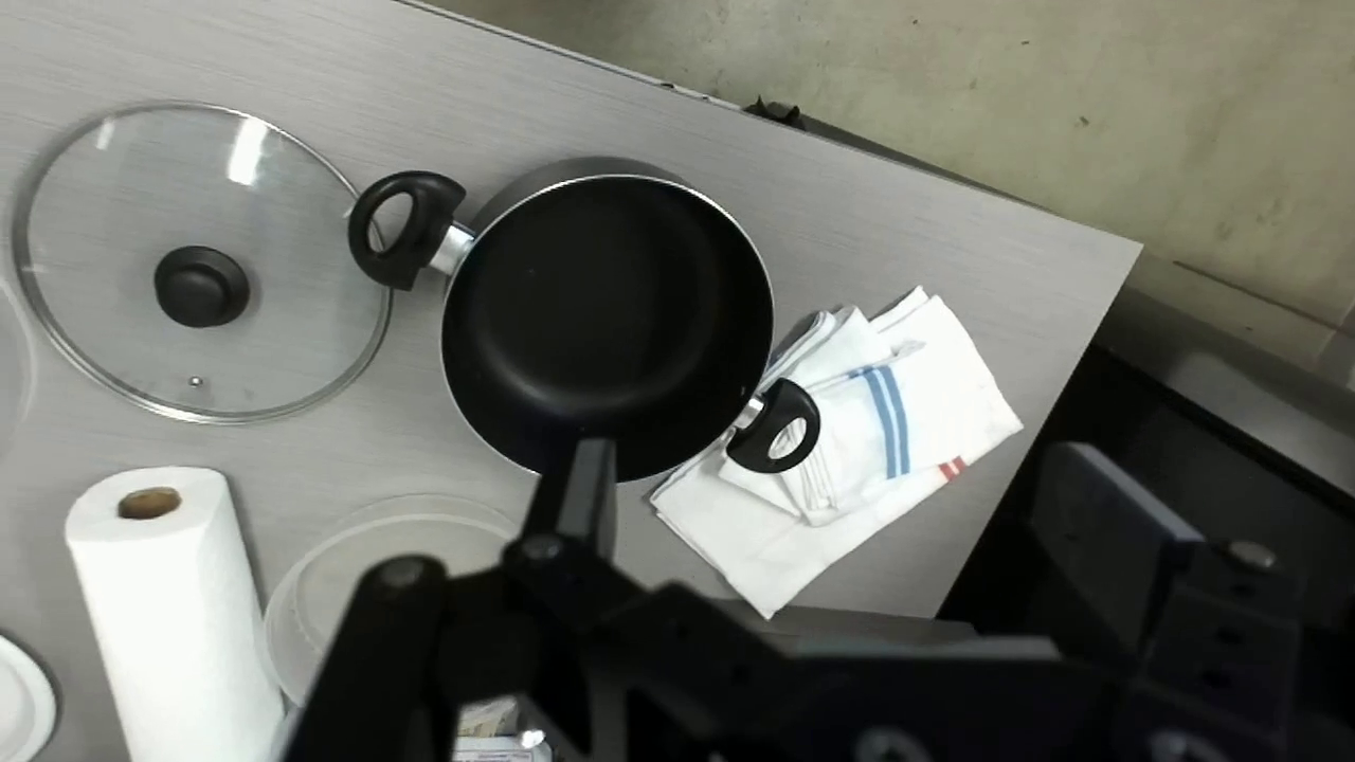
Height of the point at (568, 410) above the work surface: 18 mm
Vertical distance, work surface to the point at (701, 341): 37 mm
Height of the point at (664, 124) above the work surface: 0 mm
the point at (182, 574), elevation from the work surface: 101 mm
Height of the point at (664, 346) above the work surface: 20 mm
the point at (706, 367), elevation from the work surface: 51 mm
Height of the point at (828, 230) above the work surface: 0 mm
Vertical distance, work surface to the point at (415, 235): 99 mm
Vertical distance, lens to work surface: 613 mm
